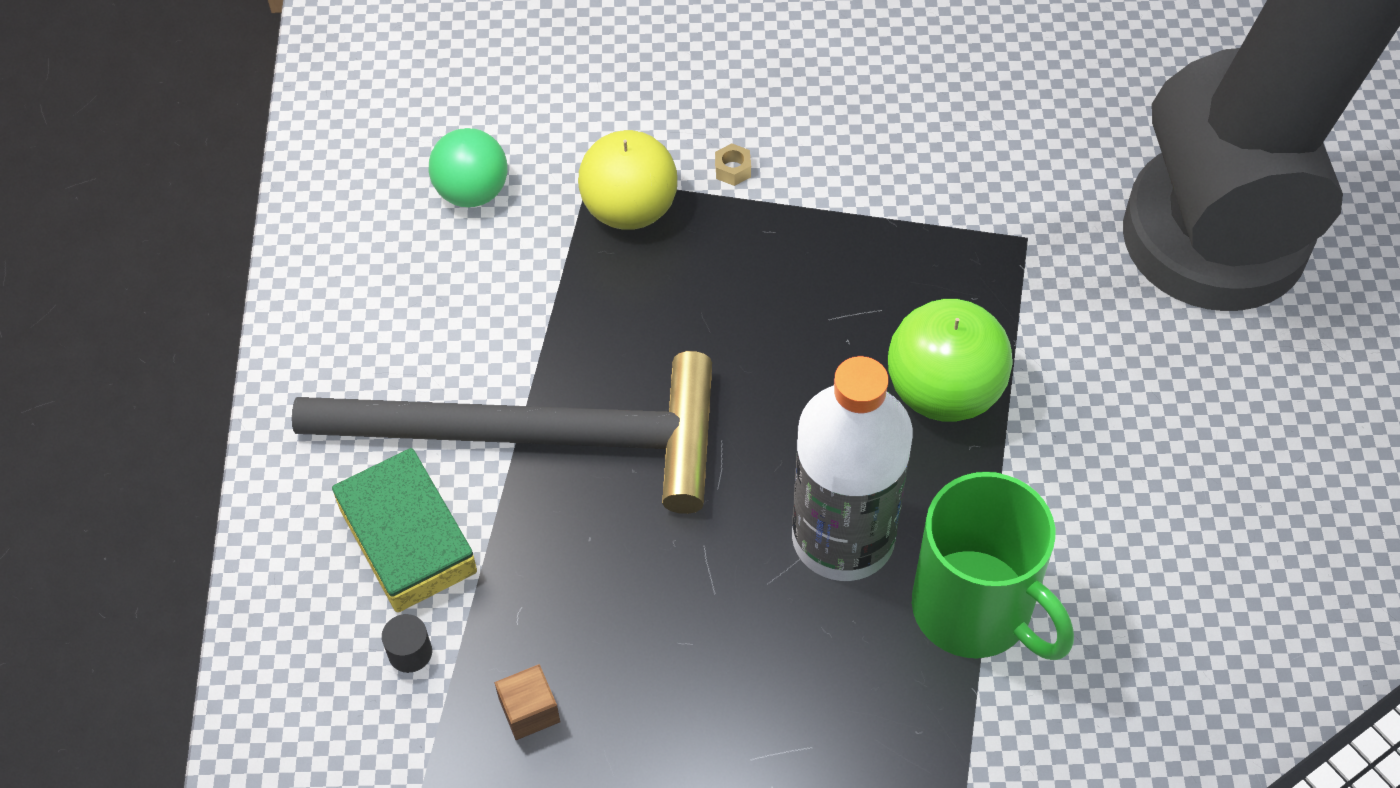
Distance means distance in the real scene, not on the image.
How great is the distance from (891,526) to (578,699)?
0.221 m

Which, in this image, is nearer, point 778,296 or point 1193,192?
point 1193,192

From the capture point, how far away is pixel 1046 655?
1.123 meters

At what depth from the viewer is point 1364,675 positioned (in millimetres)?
1152

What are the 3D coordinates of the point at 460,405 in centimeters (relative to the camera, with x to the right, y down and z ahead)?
(-15.9, 0.8, 123.6)

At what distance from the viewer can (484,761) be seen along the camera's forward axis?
1128mm

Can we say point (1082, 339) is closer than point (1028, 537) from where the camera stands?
No

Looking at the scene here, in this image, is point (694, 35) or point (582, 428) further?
point (694, 35)

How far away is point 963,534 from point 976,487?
0.198 ft

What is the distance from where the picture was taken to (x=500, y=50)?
143.6 centimetres

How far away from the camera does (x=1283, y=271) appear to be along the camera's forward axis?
4.180 feet

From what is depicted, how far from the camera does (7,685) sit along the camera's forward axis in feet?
6.572

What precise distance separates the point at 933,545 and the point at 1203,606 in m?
0.208

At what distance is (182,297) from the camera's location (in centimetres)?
227.4

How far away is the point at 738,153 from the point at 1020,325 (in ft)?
0.800

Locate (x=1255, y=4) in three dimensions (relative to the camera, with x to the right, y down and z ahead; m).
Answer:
(0.434, -0.304, 1.453)

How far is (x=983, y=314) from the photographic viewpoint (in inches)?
47.85
